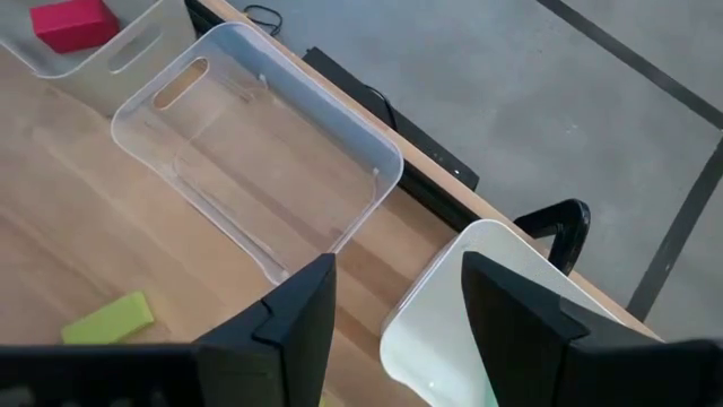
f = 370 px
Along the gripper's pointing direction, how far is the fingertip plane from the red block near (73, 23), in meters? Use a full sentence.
For the fingertips to be even with the red block near (73, 23), the arm must advance 0.293 meters.

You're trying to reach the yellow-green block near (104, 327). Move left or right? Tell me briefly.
The yellow-green block near (104, 327) lies to the gripper's left.

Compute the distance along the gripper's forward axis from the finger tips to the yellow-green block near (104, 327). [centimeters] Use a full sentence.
Depth-wise, along the approach, the yellow-green block near (104, 327) lies in front of the fingers by 14.8 centimeters.

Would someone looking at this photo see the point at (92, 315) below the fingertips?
Yes.

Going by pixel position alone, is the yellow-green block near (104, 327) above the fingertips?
No.

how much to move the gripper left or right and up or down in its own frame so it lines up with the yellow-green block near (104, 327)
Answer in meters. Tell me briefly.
Go 0.229 meters left and 0.145 meters down.

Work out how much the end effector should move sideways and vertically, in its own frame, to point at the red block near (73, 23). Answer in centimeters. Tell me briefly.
Go 29.7 centimeters left and 9.6 centimeters up.

